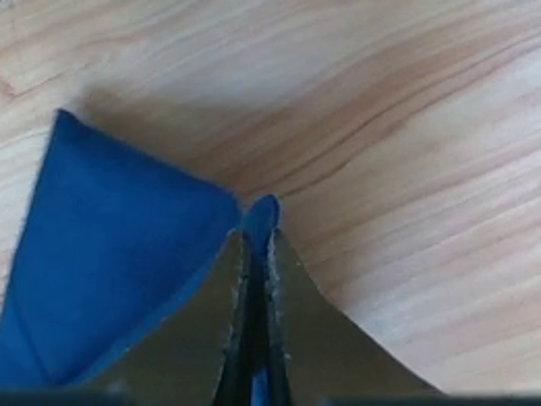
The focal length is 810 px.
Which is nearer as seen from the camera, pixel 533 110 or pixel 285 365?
pixel 285 365

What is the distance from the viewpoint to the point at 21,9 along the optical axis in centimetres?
25.2

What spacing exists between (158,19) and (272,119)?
4.6 centimetres

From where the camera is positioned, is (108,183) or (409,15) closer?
(409,15)

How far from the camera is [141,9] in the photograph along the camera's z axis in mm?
243

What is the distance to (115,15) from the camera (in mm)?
245

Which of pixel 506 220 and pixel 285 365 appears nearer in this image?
pixel 285 365

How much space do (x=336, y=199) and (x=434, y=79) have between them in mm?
48

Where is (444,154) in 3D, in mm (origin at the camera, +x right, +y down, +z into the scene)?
(51, -15, 236)

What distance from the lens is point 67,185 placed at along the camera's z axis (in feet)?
0.847

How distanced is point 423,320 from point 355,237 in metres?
0.034

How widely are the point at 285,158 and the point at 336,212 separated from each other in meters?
0.023

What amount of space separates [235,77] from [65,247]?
0.080 meters

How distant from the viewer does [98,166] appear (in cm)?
25.4

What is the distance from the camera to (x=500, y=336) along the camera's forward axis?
0.252 metres

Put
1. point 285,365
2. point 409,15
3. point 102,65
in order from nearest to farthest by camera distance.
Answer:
point 285,365
point 409,15
point 102,65

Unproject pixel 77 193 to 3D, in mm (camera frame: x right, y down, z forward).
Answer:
(-62, -3, 258)

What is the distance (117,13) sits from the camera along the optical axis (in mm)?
245

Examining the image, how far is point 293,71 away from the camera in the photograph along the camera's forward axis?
0.238 metres

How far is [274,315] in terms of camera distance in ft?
0.337

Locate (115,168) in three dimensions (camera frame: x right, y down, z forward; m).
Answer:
(-0.049, -0.011, 0.254)

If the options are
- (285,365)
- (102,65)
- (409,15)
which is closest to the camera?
(285,365)
